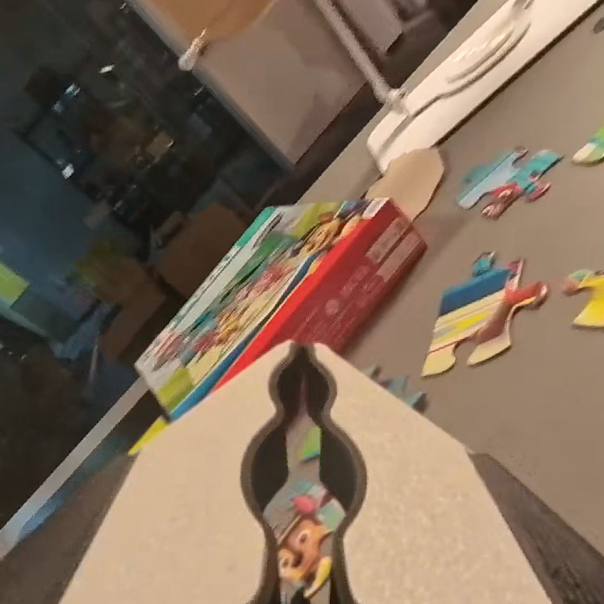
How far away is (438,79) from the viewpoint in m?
0.56

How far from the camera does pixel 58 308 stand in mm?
4718

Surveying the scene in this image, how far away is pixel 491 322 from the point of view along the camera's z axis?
10.12 inches

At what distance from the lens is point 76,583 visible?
0.07m

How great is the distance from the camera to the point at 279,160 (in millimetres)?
4203

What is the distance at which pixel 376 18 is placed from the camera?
4258 mm
